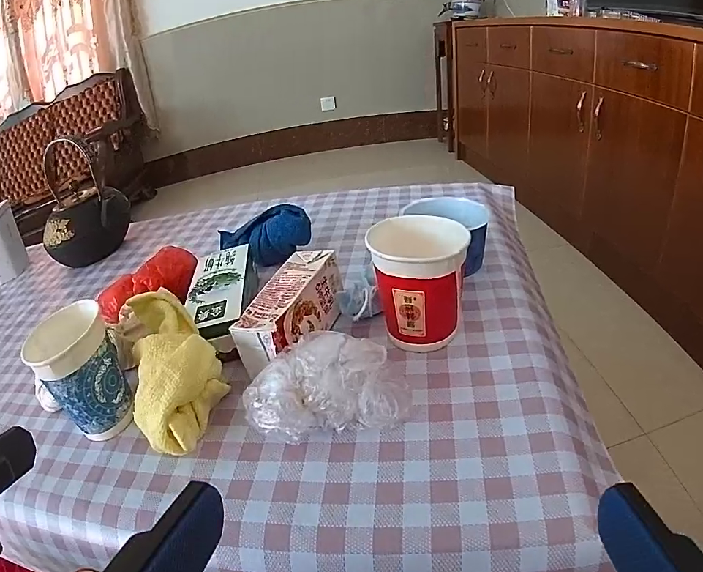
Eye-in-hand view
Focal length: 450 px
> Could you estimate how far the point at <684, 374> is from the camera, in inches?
32.1
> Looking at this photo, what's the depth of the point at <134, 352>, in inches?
11.2
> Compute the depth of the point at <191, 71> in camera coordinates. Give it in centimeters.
239.2
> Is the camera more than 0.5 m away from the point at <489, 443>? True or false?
False
